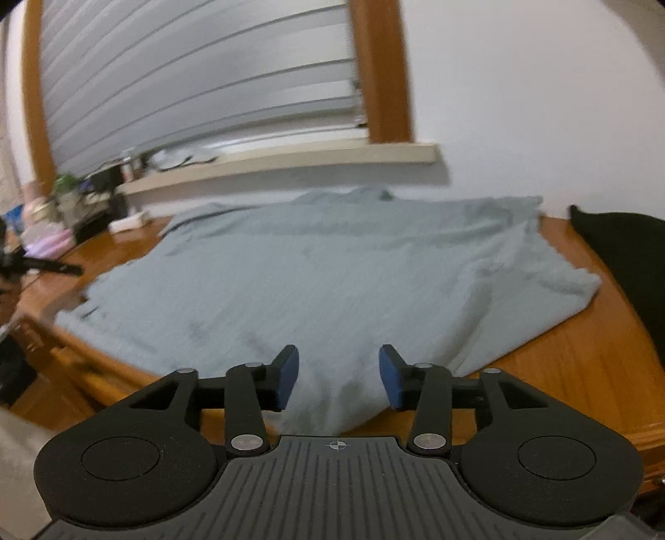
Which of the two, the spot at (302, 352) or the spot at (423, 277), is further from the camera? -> spot at (423, 277)
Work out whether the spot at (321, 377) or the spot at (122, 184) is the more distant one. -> spot at (122, 184)
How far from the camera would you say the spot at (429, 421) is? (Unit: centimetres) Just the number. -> 6.5
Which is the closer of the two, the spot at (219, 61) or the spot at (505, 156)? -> spot at (505, 156)
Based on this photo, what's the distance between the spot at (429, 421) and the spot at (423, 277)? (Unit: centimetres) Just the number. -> 25.7
